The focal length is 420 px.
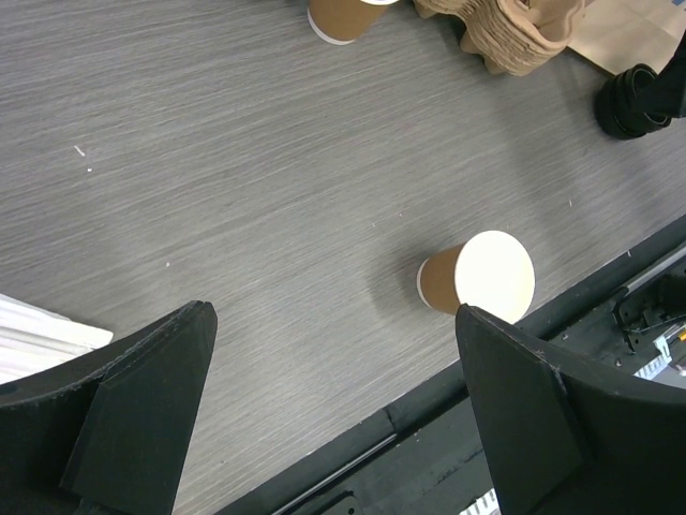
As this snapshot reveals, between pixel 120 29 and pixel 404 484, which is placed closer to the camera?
pixel 120 29

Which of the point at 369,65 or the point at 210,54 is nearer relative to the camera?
the point at 210,54

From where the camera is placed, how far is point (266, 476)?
1.258ft

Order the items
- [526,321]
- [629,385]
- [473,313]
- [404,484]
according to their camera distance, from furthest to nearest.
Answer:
[526,321], [404,484], [473,313], [629,385]

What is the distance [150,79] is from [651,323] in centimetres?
66.7

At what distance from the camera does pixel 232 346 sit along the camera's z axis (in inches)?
15.06

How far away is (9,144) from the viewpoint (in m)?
0.34

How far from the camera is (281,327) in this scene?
1.311 feet

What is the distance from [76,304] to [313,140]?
0.853ft

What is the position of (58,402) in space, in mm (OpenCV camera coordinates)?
(-46, 23, 67)

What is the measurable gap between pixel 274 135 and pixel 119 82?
142mm

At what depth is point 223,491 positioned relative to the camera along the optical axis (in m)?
0.37

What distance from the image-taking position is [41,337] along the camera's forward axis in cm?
32.5

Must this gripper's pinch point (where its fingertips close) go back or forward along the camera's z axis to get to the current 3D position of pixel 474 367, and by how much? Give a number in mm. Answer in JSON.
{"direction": "back", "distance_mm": 19}

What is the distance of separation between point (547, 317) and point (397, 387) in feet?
0.75

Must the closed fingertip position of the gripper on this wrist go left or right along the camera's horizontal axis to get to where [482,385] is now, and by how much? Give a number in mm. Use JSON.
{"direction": "right", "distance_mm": 44}

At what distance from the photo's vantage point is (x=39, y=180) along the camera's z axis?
1.116 ft

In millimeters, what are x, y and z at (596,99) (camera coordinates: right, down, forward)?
(350, -222, 576)

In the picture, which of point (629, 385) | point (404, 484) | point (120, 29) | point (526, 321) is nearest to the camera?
point (629, 385)

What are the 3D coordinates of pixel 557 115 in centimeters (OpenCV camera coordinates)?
(28.1, -19.0, 54.9)

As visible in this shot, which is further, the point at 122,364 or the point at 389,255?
the point at 389,255

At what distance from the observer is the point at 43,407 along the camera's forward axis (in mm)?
64

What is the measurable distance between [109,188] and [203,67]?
0.468ft

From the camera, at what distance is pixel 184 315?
12.5cm

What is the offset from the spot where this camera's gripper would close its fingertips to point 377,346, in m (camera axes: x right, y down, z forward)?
(0.038, 0.070, 0.283)

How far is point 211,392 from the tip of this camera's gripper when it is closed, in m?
0.27

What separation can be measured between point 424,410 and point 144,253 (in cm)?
32.8
